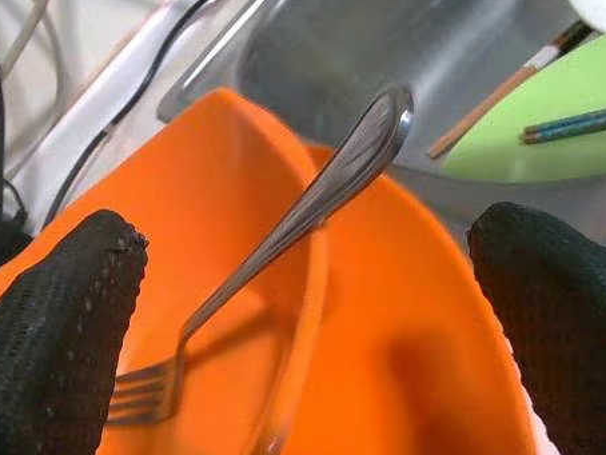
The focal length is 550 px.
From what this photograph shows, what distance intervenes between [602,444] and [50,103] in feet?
1.56

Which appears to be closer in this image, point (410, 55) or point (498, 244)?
point (498, 244)

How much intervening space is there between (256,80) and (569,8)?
28.0 centimetres

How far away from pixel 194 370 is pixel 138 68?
0.34 meters

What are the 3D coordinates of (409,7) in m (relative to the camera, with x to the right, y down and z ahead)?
(0.092, -0.190, 0.468)

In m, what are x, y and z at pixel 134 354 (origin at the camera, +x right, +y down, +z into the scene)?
(-0.072, 0.054, 0.228)

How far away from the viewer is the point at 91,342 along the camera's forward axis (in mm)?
76

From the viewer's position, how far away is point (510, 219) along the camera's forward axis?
9.5cm

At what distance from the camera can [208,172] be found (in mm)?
217

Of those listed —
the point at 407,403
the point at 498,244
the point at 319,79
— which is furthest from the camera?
the point at 319,79

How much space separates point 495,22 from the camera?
49.3 cm

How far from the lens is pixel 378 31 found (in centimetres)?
45.8

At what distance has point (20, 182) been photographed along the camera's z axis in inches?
17.85

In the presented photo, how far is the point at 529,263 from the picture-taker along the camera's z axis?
0.286ft

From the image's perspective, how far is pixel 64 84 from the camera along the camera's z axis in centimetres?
45.3

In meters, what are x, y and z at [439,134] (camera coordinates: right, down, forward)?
(0.114, -0.078, 0.460)

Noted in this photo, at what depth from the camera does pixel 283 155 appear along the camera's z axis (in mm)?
161

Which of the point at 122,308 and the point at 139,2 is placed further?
the point at 139,2

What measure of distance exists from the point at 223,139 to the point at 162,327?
0.08 m

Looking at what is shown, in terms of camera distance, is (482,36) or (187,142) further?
(482,36)

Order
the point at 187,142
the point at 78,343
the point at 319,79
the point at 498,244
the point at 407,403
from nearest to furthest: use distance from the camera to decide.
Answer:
the point at 78,343 → the point at 498,244 → the point at 407,403 → the point at 187,142 → the point at 319,79

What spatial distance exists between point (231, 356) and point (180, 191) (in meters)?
0.07

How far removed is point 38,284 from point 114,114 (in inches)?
16.71
